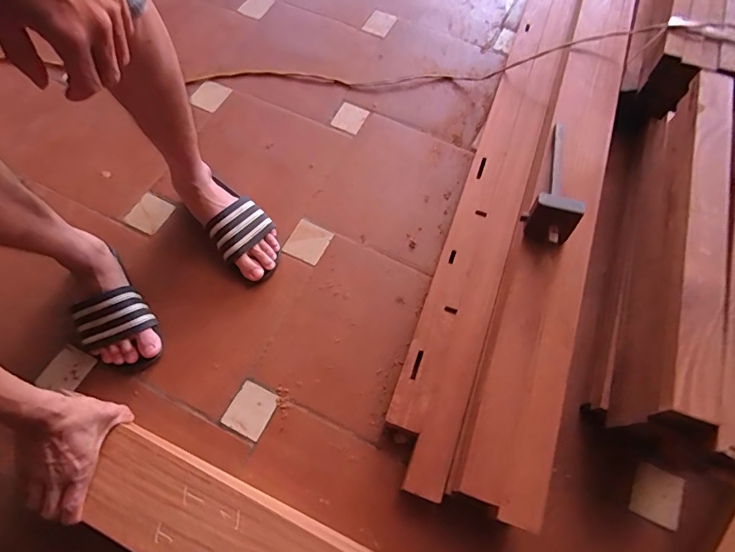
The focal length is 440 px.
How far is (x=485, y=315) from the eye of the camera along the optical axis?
69.6cm

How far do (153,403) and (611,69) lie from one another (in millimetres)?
1051

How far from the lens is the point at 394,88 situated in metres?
0.996

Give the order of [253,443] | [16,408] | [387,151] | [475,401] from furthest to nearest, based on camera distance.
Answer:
[387,151], [253,443], [475,401], [16,408]

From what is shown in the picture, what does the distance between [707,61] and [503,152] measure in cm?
40.8

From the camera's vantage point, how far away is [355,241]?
82.9 centimetres

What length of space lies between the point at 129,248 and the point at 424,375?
580 mm

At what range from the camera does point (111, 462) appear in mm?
562

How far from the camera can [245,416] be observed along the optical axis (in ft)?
2.303

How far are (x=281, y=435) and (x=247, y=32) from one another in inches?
37.27

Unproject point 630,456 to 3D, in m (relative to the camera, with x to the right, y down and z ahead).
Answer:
(0.413, 0.284, 0.681)

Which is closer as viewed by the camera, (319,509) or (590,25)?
(319,509)

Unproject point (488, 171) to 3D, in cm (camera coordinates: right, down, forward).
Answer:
(23.0, -19.8, 83.5)

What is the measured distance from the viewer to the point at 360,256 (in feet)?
2.673

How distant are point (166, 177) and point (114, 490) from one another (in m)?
0.565

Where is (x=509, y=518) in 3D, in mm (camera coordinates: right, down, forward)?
(180, 306, 550)

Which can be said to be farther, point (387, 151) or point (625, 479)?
point (387, 151)

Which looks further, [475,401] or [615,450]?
[615,450]

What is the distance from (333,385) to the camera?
0.718m

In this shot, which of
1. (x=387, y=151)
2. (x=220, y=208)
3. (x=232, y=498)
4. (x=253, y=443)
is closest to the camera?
(x=232, y=498)

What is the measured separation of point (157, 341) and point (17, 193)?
292 millimetres

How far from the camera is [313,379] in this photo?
0.722 meters

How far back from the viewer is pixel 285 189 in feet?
2.883
